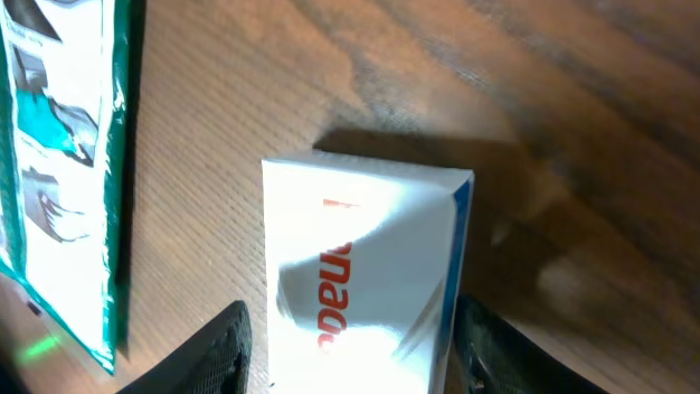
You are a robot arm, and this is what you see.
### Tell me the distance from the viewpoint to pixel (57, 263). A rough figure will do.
Looks like 0.18 m.

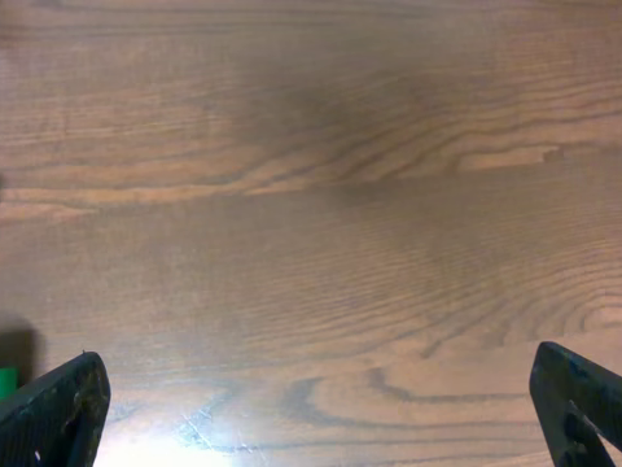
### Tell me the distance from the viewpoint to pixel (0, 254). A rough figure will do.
Looks like 0.38 m.

